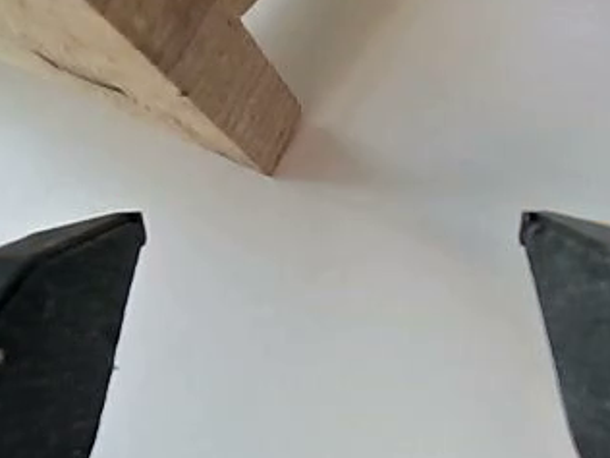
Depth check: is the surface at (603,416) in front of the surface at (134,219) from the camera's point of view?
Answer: Yes.
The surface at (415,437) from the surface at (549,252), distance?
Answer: Close to 5.4 centimeters.
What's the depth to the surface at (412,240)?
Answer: Roughly 14.0 centimeters from the viewpoint.
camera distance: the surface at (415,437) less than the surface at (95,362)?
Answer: No.
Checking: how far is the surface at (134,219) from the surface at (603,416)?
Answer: I get 7.7 centimeters.
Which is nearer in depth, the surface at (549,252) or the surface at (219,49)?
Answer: The surface at (549,252), by the look of it.
